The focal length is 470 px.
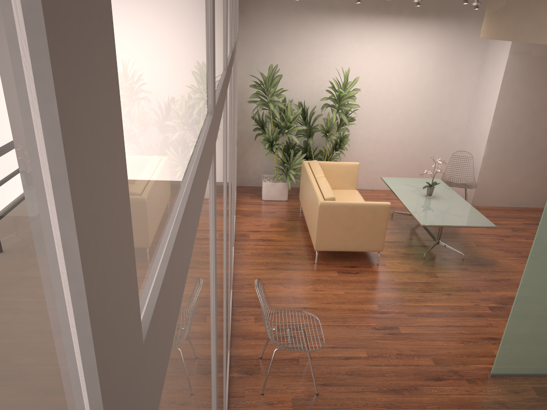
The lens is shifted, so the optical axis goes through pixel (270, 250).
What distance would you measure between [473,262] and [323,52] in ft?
13.0

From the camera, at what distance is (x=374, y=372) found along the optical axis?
4.08m

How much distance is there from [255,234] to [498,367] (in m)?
3.52

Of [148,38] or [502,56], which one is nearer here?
[148,38]

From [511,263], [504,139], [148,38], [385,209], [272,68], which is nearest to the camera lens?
[148,38]

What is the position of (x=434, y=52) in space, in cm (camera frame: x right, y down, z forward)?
(261, -316, 750)

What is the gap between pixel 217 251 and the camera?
66.0 inches

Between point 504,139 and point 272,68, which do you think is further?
point 504,139

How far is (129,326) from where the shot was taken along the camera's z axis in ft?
1.01

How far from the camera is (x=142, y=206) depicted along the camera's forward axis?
378 mm

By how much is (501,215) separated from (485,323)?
3.43 metres

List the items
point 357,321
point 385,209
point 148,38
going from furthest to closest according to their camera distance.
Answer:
point 385,209 → point 357,321 → point 148,38

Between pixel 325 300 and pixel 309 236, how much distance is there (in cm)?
164

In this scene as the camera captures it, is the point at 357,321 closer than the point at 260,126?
Yes

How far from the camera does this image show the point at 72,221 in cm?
20

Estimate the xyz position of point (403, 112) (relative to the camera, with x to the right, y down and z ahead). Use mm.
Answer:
(2230, -2321, 7901)

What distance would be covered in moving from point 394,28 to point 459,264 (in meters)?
3.90

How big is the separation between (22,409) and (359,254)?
19.9 ft

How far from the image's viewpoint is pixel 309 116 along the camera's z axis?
743 centimetres

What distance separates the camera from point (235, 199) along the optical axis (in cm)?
736

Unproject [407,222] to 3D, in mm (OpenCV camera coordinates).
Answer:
(2087, -432, 7170)

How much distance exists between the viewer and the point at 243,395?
3759 mm

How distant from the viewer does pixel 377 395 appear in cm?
383
